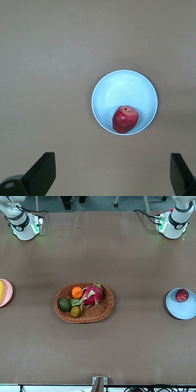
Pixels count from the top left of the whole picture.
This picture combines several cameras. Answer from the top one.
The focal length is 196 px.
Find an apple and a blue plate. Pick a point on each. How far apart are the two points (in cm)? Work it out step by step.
Apple: at (125, 118), depth ≈ 55.9 cm
Blue plate: at (123, 91), depth ≈ 60.6 cm
Offset across the image ≈ 7.8 cm
Depth offset = 60.6 − 55.9 = 4.7 cm
Distance = √(offset across the image² + depth offset²) = √(7.8² + 4.7²) = 9.1 cm
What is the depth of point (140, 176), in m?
0.637
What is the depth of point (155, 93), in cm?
59.1
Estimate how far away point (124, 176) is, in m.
0.638
